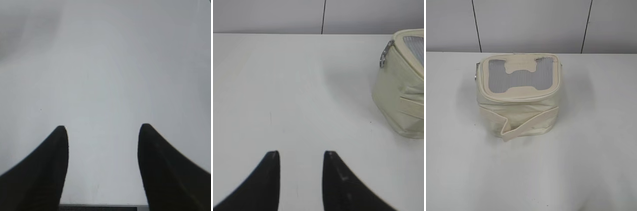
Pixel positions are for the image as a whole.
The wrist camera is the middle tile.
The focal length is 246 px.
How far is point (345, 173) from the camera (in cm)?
9.4
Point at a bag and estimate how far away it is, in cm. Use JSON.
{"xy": [408, 96], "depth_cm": 40.6}
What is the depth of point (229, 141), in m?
0.44
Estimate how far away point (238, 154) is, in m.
0.42
